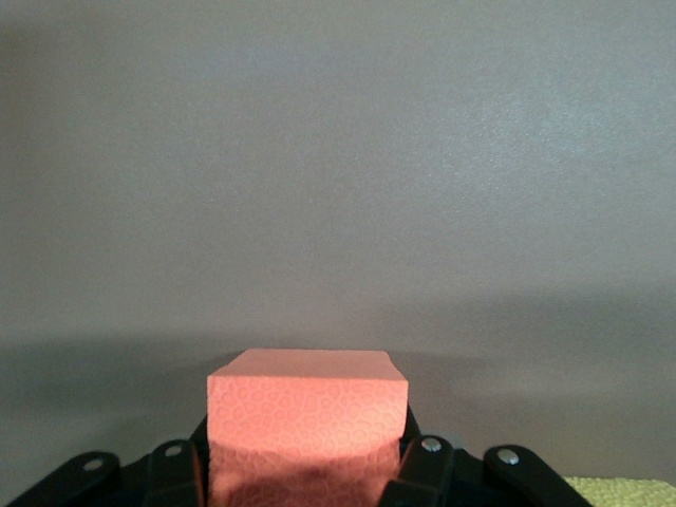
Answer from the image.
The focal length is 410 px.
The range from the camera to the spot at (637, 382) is 7.3 in.
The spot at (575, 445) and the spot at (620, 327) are 2.3 in apart.
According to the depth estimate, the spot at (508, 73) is 7.2 in from the camera.
